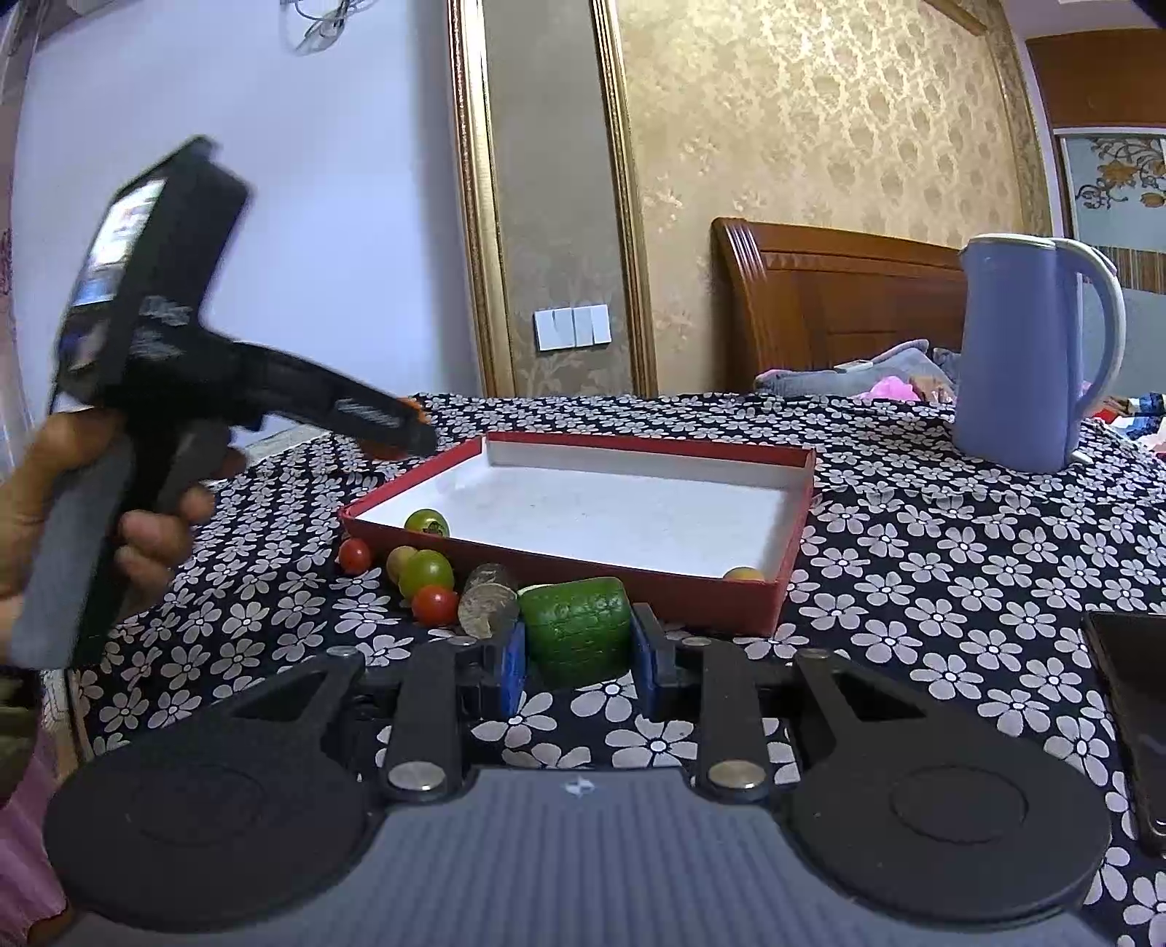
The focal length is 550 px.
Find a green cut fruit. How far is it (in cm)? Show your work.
Pixel: (576, 623)
Opposite edges: (570, 582), (588, 683)
Size in the image = √((588 - 570)² + (683 - 582)²) = 103 px
Real size ≈ 2.5 cm
Depth = focal length · real size / size in the image = 550 · 2.5 / 103 = 13.3 cm
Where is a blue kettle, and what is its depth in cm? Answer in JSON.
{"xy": [1022, 406], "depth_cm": 39.5}
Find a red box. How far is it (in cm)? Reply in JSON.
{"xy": [654, 514], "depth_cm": 40.4}
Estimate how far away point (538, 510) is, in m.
0.438
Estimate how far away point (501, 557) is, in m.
0.314
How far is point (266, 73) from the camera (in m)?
0.855
